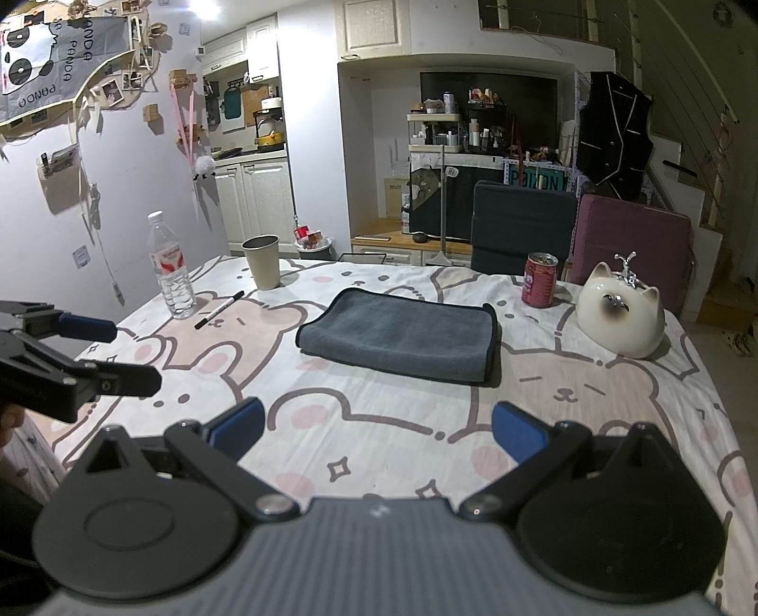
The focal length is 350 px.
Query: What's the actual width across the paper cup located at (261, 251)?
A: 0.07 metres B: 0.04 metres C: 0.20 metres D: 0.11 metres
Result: A
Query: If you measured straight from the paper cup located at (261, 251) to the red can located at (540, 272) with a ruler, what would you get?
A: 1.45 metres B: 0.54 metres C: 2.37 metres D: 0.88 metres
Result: B
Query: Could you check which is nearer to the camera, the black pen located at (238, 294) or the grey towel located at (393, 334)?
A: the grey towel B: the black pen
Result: A
